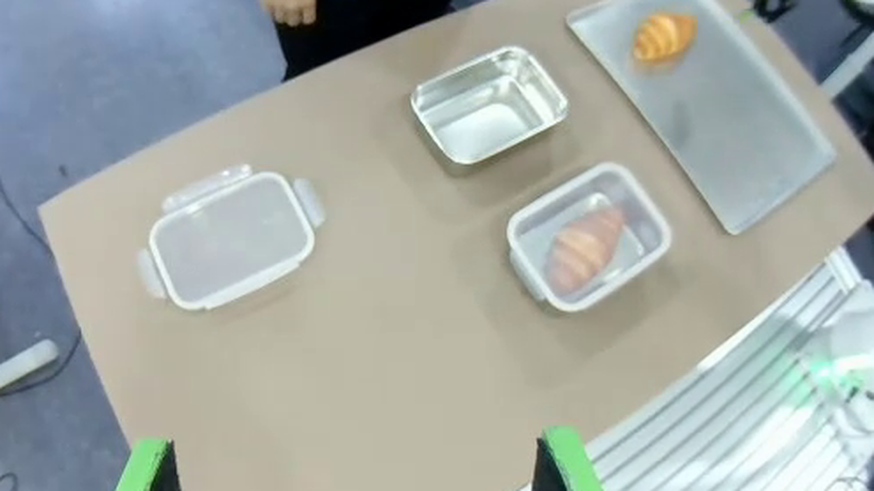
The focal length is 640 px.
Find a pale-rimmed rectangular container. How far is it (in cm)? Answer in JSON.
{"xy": [527, 242], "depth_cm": 77.1}
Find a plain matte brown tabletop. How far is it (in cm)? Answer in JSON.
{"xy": [378, 370], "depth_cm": 72.2}
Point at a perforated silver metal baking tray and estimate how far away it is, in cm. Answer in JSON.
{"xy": [754, 149], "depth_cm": 82.8}
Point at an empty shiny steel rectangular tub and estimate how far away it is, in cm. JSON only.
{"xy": [486, 112], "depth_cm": 83.7}
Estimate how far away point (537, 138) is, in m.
0.82
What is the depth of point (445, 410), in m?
0.71
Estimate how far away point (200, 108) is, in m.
1.88
